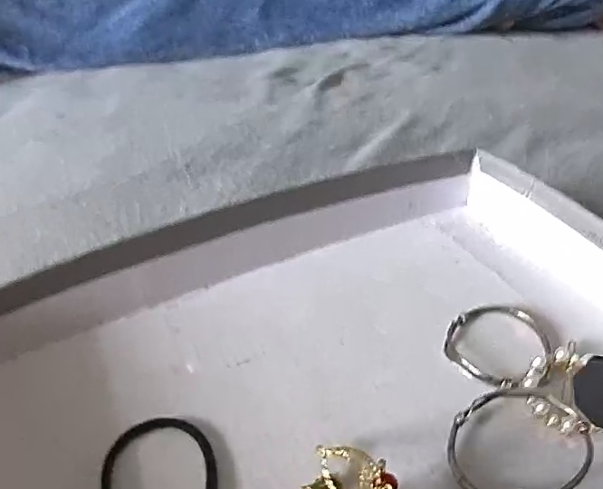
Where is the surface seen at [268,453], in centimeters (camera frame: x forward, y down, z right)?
(18.1, 7.1, -1.2)

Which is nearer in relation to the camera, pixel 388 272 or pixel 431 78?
pixel 388 272

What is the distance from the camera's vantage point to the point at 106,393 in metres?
0.208

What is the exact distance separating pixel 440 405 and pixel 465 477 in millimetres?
33

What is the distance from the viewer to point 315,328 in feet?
0.763

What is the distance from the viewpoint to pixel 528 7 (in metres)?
0.808

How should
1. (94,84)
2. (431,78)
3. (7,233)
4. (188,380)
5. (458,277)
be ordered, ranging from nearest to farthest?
(188,380) < (458,277) < (7,233) < (431,78) < (94,84)

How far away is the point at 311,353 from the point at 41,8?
0.792m

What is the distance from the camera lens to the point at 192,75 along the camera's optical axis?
638mm

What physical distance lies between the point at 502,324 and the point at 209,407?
0.419ft

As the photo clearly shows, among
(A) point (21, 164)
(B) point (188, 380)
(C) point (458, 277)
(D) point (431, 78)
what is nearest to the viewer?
(B) point (188, 380)

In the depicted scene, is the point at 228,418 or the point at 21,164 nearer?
the point at 228,418

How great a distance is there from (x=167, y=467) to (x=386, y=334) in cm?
10.4

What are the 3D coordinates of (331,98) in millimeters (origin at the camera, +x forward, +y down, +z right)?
(501, -136, 26)

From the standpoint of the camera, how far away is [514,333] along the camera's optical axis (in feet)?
0.728

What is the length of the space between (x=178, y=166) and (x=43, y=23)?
0.554m

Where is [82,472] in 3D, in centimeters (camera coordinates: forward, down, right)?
(17.6, 7.8, -7.9)

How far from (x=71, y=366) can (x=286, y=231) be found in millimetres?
117

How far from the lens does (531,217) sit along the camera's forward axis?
10.70 inches

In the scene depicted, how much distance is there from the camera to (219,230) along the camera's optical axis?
0.831 feet

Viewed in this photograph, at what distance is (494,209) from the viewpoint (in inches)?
11.59

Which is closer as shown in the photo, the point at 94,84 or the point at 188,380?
the point at 188,380

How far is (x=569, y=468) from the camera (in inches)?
6.47
